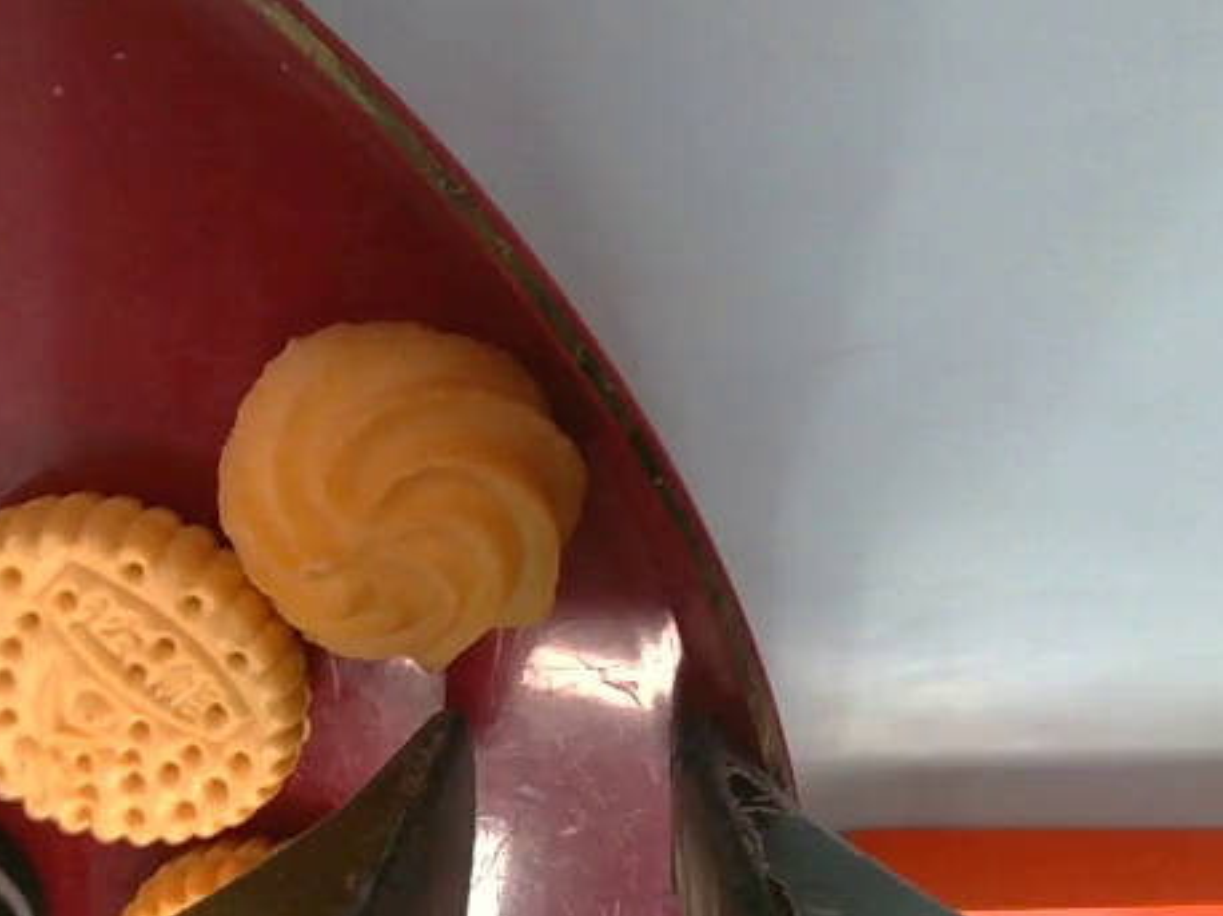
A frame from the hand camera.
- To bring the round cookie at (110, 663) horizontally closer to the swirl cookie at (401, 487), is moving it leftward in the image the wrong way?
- yes
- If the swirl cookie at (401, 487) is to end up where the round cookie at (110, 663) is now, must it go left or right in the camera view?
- left
